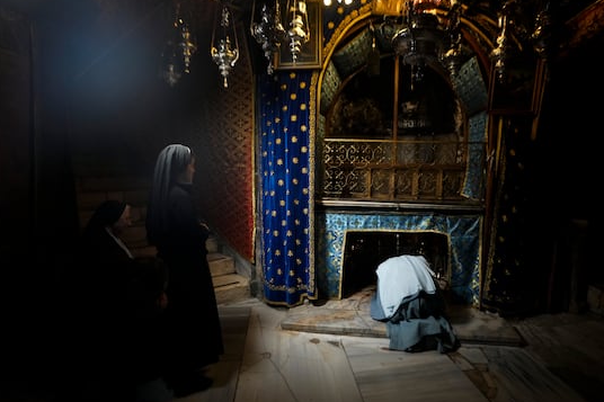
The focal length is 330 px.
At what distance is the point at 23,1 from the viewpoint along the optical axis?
127 inches

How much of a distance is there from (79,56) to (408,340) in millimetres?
5245

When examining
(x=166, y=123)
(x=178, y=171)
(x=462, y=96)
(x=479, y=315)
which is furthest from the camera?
(x=166, y=123)

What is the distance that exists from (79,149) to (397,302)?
6391 mm

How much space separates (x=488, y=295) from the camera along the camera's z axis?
14.6ft

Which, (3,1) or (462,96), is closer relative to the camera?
(3,1)

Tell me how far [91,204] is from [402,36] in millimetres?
4769

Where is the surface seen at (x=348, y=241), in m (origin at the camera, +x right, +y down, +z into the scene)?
(0.83, 0.72, 5.85)

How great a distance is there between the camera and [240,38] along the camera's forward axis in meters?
4.73

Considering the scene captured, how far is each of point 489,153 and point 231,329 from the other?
162 inches

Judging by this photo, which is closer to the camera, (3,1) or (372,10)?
(3,1)

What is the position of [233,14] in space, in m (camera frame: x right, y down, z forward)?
(-0.87, -2.40, 4.35)

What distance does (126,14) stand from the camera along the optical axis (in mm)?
4028

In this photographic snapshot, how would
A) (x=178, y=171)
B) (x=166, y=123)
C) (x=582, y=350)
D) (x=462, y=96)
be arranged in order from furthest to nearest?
(x=166, y=123), (x=462, y=96), (x=582, y=350), (x=178, y=171)

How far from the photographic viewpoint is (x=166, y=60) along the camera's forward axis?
14.4 ft

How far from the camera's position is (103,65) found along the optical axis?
6944 millimetres

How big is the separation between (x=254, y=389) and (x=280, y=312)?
1.65 metres

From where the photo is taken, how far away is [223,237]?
18.6ft

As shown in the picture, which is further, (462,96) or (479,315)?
(462,96)

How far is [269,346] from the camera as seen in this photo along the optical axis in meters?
3.82

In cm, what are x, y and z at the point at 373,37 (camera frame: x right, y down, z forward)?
(103, -235, 481)

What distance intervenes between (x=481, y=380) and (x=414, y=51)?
3.21 metres

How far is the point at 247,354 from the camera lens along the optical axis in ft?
12.0
